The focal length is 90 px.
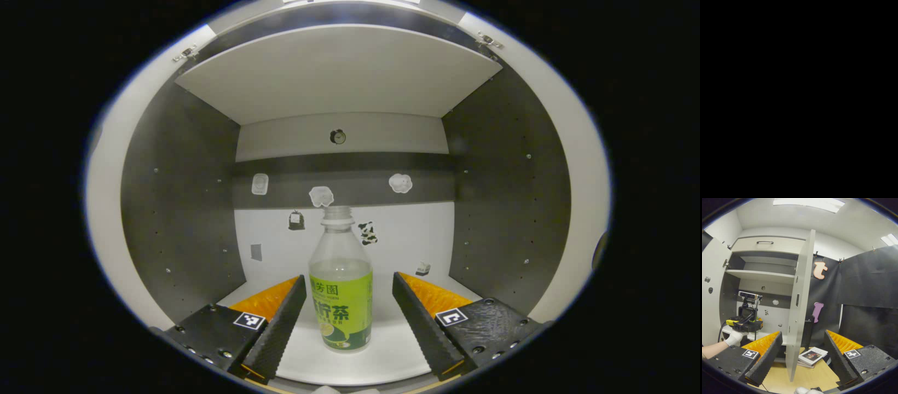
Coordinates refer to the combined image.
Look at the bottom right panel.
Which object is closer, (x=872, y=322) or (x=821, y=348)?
(x=872, y=322)

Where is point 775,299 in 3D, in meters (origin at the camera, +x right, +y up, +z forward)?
(-0.200, -0.034, 0.693)

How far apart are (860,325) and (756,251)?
1148mm

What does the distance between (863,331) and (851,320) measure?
0.207m

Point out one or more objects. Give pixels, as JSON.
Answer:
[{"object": "wooden table", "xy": [804, 377]}]

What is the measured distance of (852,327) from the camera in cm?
78.1

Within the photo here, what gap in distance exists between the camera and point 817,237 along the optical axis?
44.83 inches

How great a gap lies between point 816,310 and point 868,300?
0.616 meters

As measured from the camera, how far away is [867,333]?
605 mm

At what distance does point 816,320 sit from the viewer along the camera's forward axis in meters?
1.026

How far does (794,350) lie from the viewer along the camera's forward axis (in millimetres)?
207

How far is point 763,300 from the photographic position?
673 mm

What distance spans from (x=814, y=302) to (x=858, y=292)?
20.56 inches

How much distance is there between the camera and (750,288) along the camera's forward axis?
25.49 inches

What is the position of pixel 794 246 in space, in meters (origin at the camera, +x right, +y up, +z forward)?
(-0.033, 0.352, 0.464)

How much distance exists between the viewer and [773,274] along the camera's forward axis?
45.7 cm

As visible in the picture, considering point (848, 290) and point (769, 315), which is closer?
point (769, 315)

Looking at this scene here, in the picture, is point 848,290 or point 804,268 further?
point 848,290
